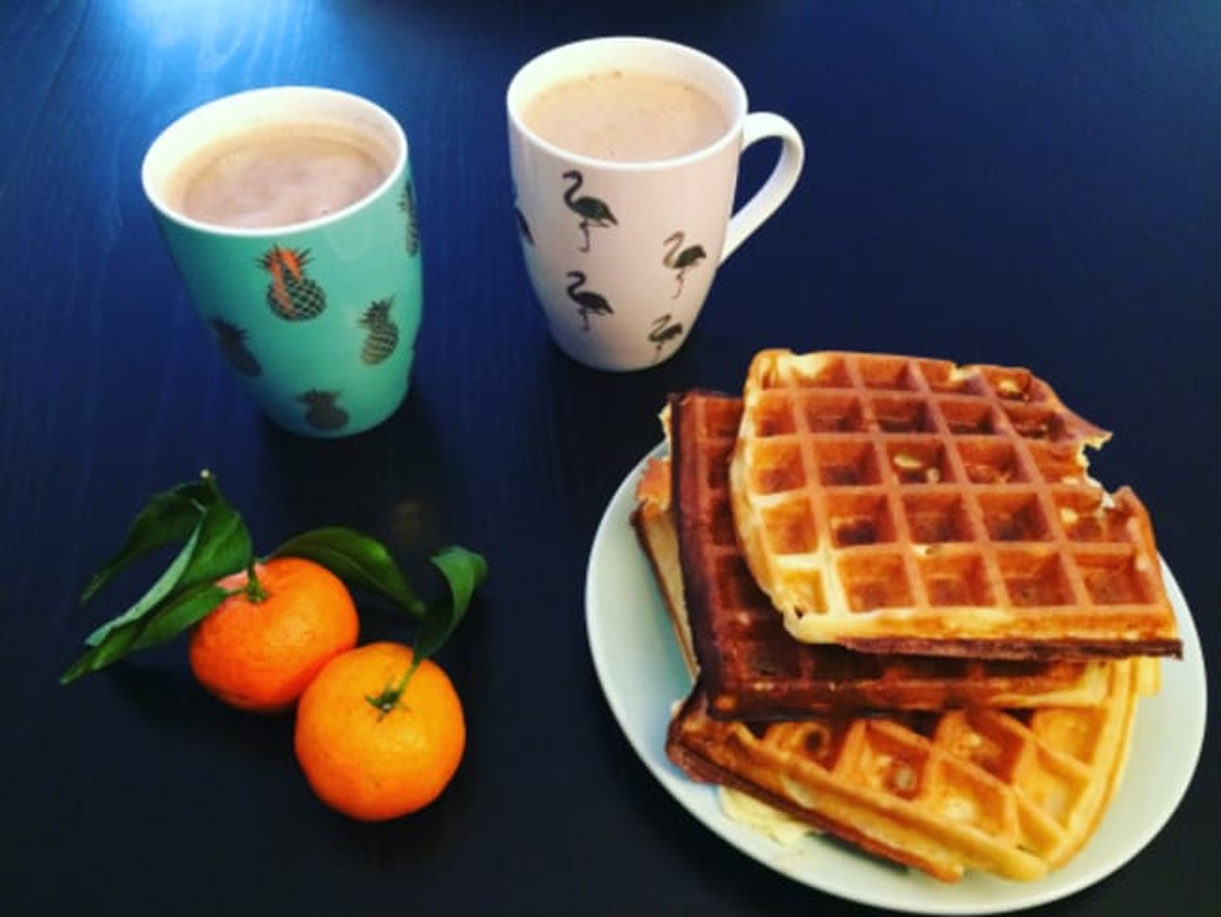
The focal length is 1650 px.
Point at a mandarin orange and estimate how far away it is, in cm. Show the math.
Pixel: (380, 733)
Opposite edges: (355, 818), (402, 645)
Span in pixels = sqrt((402 - 355)^2 + (818 - 645)^2) = 179 px
Physical span ≈ 5.6 cm
Depth = focal length * physical span / span in pixels = 1650 * 5.6 / 179 = 51.6 cm
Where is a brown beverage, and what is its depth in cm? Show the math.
Pixel: (278, 177)
Opposite edges: (171, 192), (386, 162)
Span in pixels = sqrt((386 - 171)^2 + (192 - 162)^2) = 217 px
Physical span ≈ 7.7 cm
Depth = focal length * physical span / span in pixels = 1650 * 7.7 / 217 = 58.5 cm
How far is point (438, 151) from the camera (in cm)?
78.0
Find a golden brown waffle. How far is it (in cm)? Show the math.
Pixel: (930, 777)
Opposite edges: (671, 758), (1118, 780)
Span in pixels = sqrt((1118 - 671)^2 + (780 - 758)^2) = 448 px
Physical span ≈ 14.2 cm
Depth = focal length * physical span / span in pixels = 1650 * 14.2 / 448 = 52.3 cm
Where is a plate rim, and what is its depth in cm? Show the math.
Pixel: (799, 865)
Opposite edges: (596, 673), (1154, 837)
Span in pixels = sqrt((1154 - 596)^2 + (837 - 673)^2) = 582 px
Physical span ≈ 18.3 cm
Depth = focal length * physical span / span in pixels = 1650 * 18.3 / 582 = 51.9 cm
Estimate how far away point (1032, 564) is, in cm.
54.5
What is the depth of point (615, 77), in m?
0.64
